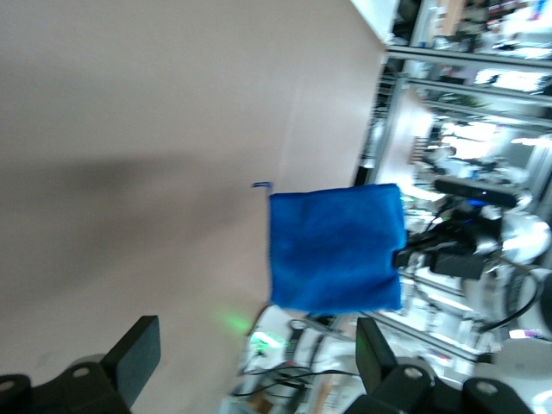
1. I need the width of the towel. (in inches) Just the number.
6.5
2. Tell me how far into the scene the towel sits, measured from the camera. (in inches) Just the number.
16.2
